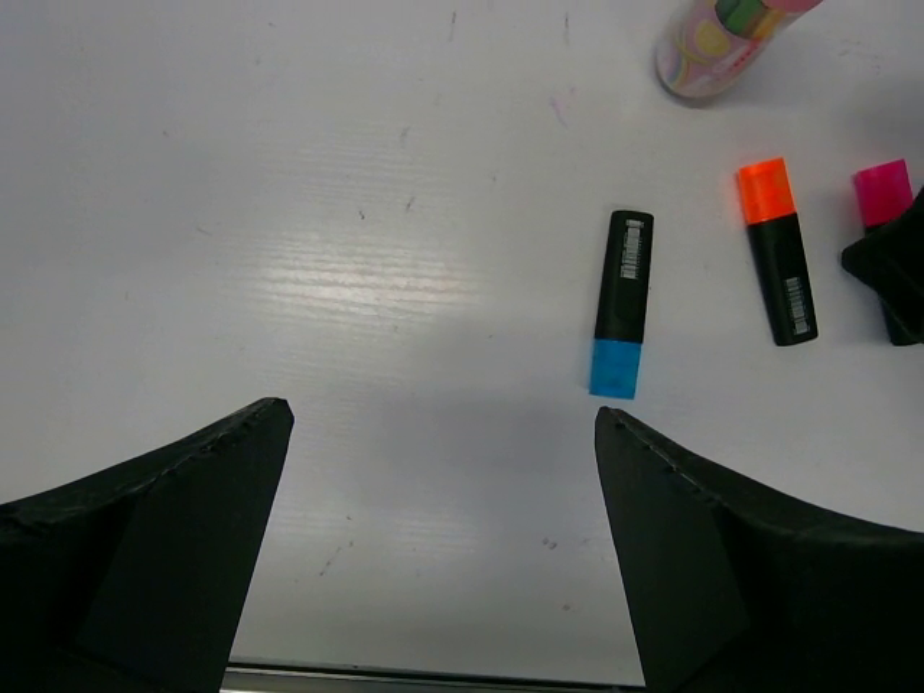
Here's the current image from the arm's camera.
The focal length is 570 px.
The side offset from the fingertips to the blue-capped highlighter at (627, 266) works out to ten centimetres right.
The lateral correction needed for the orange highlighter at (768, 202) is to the right.
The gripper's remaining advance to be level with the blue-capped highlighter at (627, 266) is fifteen centimetres.
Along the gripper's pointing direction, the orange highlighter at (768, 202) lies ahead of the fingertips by eighteen centimetres.
